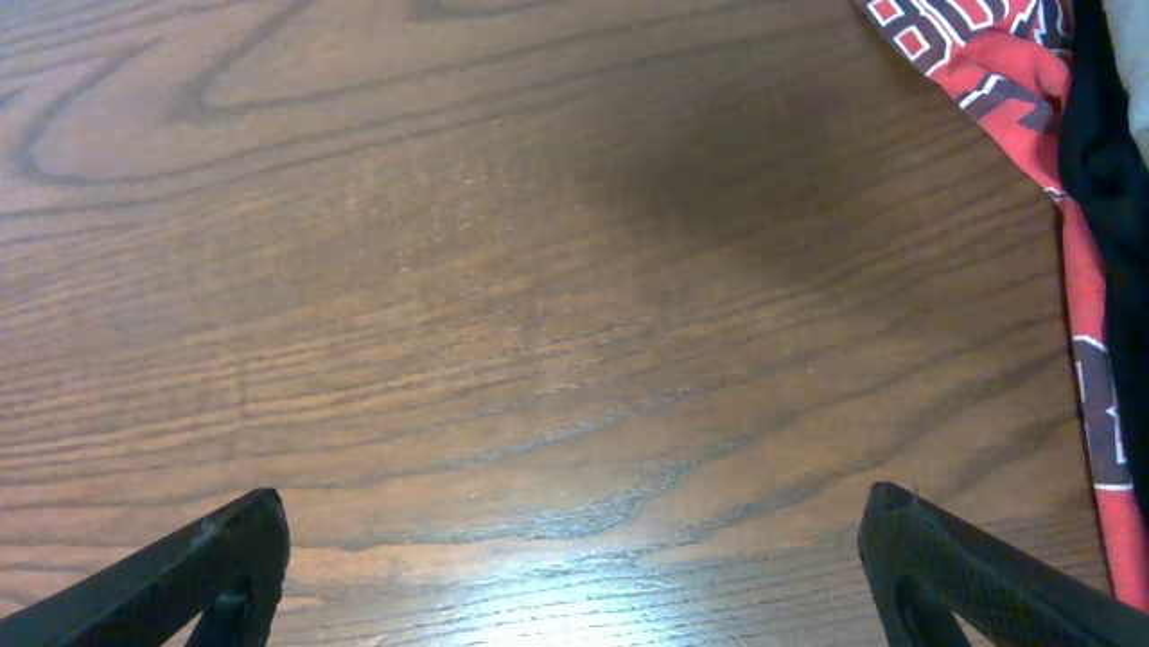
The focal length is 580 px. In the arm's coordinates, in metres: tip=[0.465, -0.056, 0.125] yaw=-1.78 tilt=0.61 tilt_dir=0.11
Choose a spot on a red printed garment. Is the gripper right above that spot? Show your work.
Red printed garment: pixel (988, 45)
Spot straight below the gripper: (645, 463)
Error right in the picture ~ 0.121 m
Error up in the picture ~ 0.144 m
Picture right, in the arm's axes = (cos(yaw), sin(yaw)) = (cos(-1.78), sin(-1.78)) = (-0.208, -0.978)
Picture up, in the arm's axes = (-sin(yaw), cos(yaw)) = (0.978, -0.208)
Move = error right * picture right + error up * picture up = 0.121 * (-0.208, -0.978) + 0.144 * (0.978, -0.208) = (0.116, -0.148) m
New position = tip + move = (0.465, -0.056) + (0.116, -0.148) = (0.581, -0.204) m
Distance to move = sqrt(0.116**2 + (-0.148)**2) = 0.188 m
Lined up (within 0.02 m)? 0.188 >= 0.02, so no
